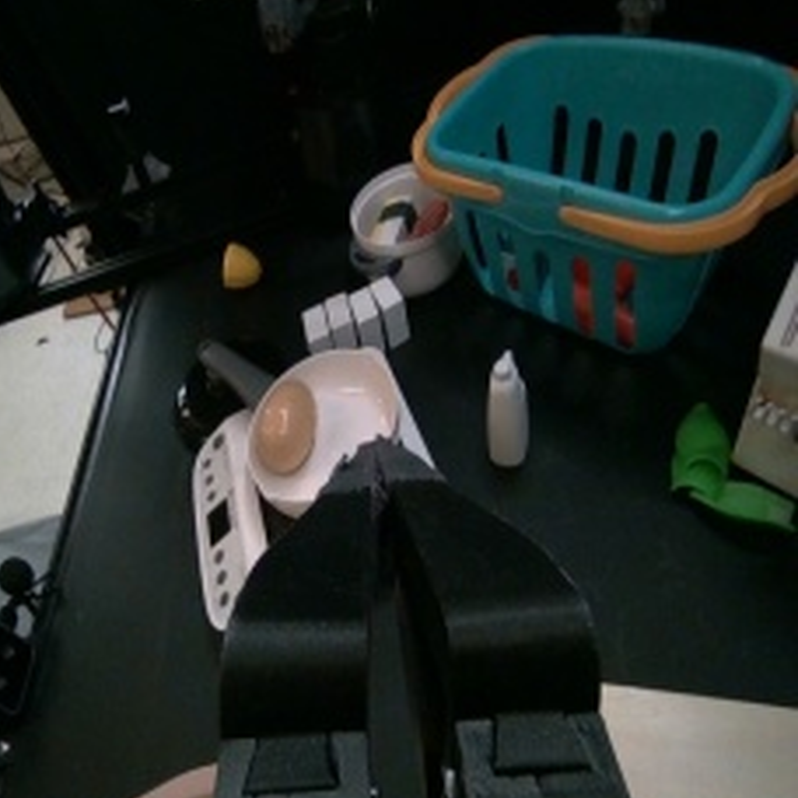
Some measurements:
Taking depth into account, the white bottle at column 509, row 411 and the white kitchen scale at column 246, row 530 are 0.194m apart.
The nearer to the camera, of the egg at column 288, row 418 and the tape roll at column 404, row 211, is the egg.
In camera coordinates, the white bottle at column 509, row 411 has a depth of 0.379m.
From where the picture was taken, the white kitchen scale at column 246, row 530 is about 0.389m away.
A gripper closing on the egg at column 288, row 418 needs an opening of about 0.046m.
